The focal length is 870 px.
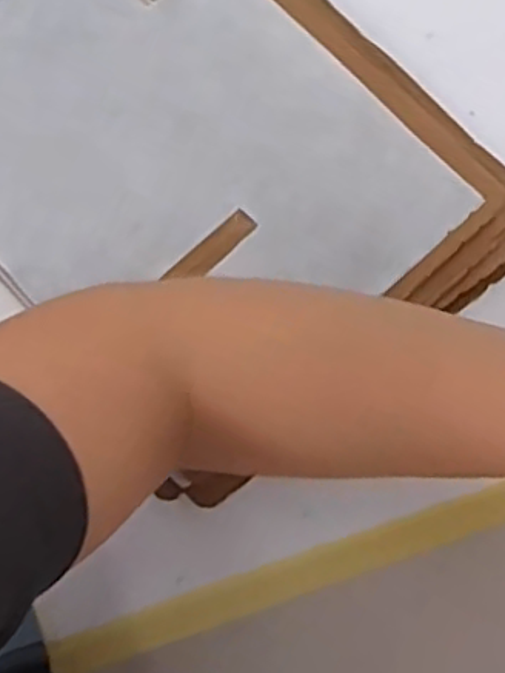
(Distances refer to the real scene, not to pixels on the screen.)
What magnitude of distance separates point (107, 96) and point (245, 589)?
0.23 meters

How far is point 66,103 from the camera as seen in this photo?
1.349 ft

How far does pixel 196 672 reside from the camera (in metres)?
0.37

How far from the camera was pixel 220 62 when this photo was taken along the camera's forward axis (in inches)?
16.42

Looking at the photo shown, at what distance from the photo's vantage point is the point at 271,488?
38.3 cm

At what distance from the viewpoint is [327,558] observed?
38.0 centimetres

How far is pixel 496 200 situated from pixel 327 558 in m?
0.17

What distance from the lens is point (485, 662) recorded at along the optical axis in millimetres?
366

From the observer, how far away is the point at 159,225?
399mm

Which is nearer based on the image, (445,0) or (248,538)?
(248,538)

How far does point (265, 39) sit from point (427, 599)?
268 mm

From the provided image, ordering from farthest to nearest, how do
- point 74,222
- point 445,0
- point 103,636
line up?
point 445,0 → point 74,222 → point 103,636

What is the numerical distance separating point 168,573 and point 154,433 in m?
0.13

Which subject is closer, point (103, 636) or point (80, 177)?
point (103, 636)

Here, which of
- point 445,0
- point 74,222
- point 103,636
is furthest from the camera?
point 445,0

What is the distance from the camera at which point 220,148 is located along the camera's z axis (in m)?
0.40

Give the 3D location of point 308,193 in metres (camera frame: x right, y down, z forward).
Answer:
(0.026, -0.066, 0.400)

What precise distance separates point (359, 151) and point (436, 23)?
0.09 meters

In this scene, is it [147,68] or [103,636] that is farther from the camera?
[147,68]

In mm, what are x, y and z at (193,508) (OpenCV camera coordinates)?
(-25, 73, 378)

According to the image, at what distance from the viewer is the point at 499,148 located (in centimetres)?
42.1

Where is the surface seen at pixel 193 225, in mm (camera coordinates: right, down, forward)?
(-27, -51, 396)

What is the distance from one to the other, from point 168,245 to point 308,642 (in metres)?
0.18
